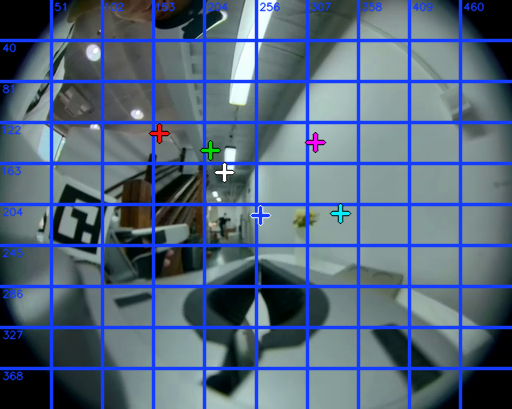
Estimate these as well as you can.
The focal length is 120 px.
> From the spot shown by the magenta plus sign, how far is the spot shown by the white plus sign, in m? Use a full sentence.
The 3D distance between the spot shown by the magenta plus sign and the spot shown by the white plus sign comes to 3.25 metres.
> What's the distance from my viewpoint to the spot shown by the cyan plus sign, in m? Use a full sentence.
In this image, the depth of the spot shown by the cyan plus sign is roughly 0.62 metres.
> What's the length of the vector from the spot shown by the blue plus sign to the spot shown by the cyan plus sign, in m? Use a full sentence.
The distance of the spot shown by the blue plus sign from the spot shown by the cyan plus sign is about 1.85 metres.
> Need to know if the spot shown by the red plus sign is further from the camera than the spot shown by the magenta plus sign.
Yes.
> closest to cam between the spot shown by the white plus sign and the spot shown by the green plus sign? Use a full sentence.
Weighing the spot shown by the white plus sign against the spot shown by the green plus sign for camera distance, the nearer is the spot shown by the green plus sign.
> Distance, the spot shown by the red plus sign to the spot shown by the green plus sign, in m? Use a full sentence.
Measured in 3D, the distance from the spot shown by the red plus sign to the spot shown by the green plus sign is 2.14 metres.
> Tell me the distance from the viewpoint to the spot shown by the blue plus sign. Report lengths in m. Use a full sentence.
In this image, the depth of the spot shown by the blue plus sign is roughly 2.40 metres.
